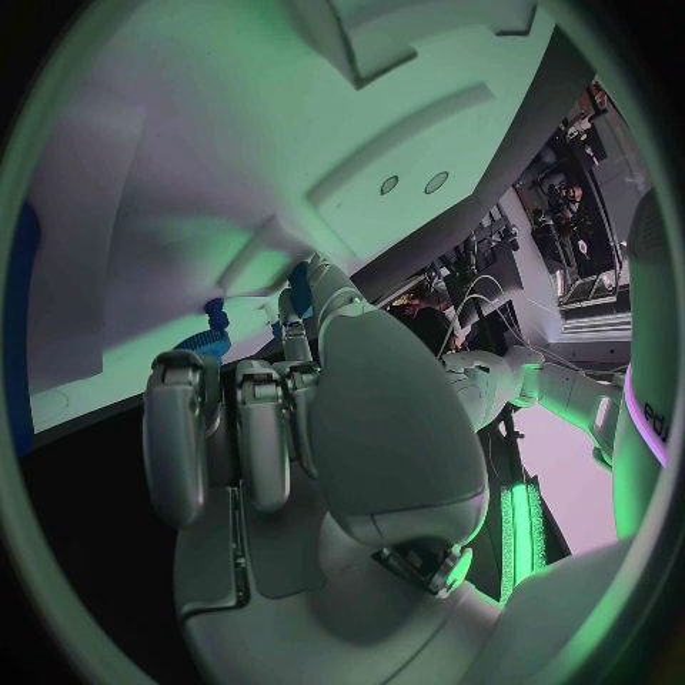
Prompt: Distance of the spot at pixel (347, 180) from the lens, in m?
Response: 0.078 meters.

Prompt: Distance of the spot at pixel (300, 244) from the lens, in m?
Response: 0.106 meters.

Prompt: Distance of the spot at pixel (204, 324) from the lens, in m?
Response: 0.128 meters.

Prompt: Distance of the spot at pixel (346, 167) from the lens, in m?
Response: 0.076 meters.

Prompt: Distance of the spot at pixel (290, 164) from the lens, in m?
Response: 0.062 meters.

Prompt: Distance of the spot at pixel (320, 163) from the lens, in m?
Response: 0.069 meters.

